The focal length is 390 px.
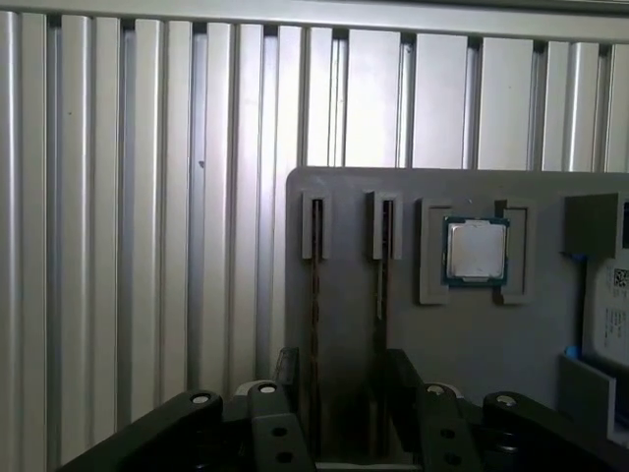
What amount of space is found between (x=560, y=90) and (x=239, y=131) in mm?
190

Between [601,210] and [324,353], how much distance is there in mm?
164

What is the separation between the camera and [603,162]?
0.23 meters

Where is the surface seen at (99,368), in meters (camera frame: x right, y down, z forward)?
(-0.126, 0.075, 0.225)

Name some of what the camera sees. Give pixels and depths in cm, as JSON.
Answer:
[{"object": "grey parts tray", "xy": [344, 197], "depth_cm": 21.7}, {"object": "square silver processor", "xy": [477, 251], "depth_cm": 21.0}]

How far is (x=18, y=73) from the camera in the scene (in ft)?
0.71

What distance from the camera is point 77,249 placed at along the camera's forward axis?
0.725 feet

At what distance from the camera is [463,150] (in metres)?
0.23

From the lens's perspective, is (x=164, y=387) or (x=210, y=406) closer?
(x=210, y=406)

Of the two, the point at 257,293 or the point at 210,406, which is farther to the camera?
the point at 257,293

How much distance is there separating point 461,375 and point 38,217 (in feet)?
0.85

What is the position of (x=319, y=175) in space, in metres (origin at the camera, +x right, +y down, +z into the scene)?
(0.003, -0.036, 0.217)

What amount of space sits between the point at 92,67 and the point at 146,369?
17.6cm

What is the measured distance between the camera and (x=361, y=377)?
0.22m

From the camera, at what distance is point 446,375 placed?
8.84 inches

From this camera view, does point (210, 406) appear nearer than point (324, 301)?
Yes

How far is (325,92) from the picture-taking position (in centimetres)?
22.2

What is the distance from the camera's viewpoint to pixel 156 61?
218 millimetres
